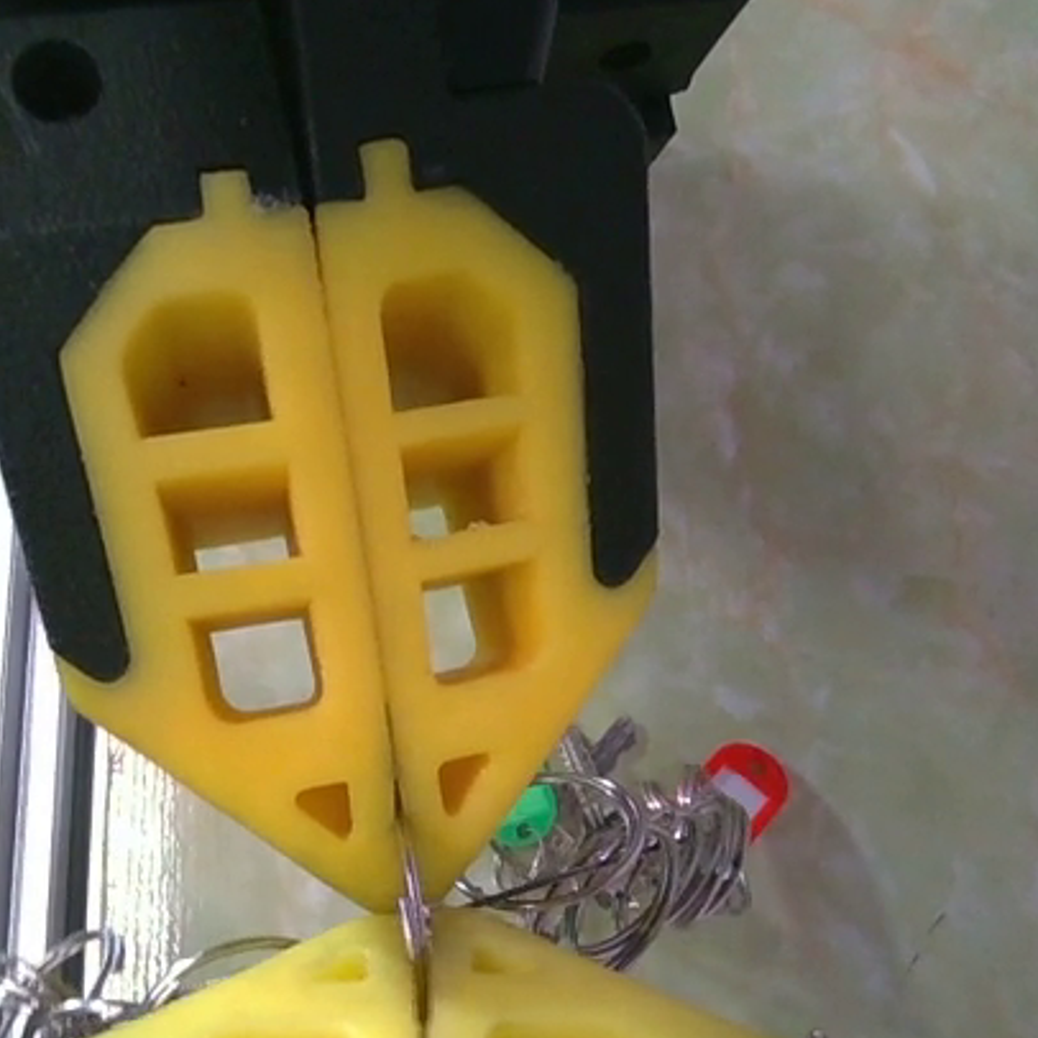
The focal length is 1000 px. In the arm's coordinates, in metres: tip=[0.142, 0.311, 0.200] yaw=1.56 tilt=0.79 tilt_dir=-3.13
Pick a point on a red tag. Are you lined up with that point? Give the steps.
Red tag: pixel (742, 768)
Where the gripper would land, going straight down: (442, 947)
Gap right in the image ≈ 0.084 m
Gap up in the image ≈ 0.044 m
Image right, in the arm's axes = (cos(yaw), sin(yaw)) = (cos(1.56), sin(1.56)) = (0.011, 1.000)
Image up, in the arm's axes = (-sin(yaw), cos(yaw)) = (-1.000, 0.011)
Move = gap right * image right + gap up * image up = 0.084 * (0.011, 1.000) + 0.044 * (-1.000, 0.011) = (-0.043, 0.084) m
Goal = tip + move = (0.142, 0.311) + (-0.043, 0.084) = (0.099, 0.395) m
Length of the move = sqrt((-0.043)^2 + 0.084^2) = 0.094 m
Lined up (within 0.02 m)? 0.094 >= 0.02, so no
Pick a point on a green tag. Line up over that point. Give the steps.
Green tag: pixel (527, 832)
Where the gripper would land, going straight down: (442, 947)
Gap right in the image ≈ 0.024 m
Gap up in the image ≈ 0.028 m
Image right, in the arm's axes = (cos(yaw), sin(yaw)) = (cos(1.56), sin(1.56)) = (0.011, 1.000)
Image up, in the arm's axes = (-sin(yaw), cos(yaw)) = (-1.000, 0.011)
Move = gap right * image right + gap up * image up = 0.024 * (0.011, 1.000) + 0.028 * (-1.000, 0.011) = (-0.028, 0.024) m
Goal = tip + move = (0.142, 0.311) + (-0.028, 0.024) = (0.114, 0.335) m
Length of the move = sqrt((-0.028)^2 + 0.024^2) = 0.037 m
Lined up before moving (within 0.02 m)? 0.037 >= 0.02, so no
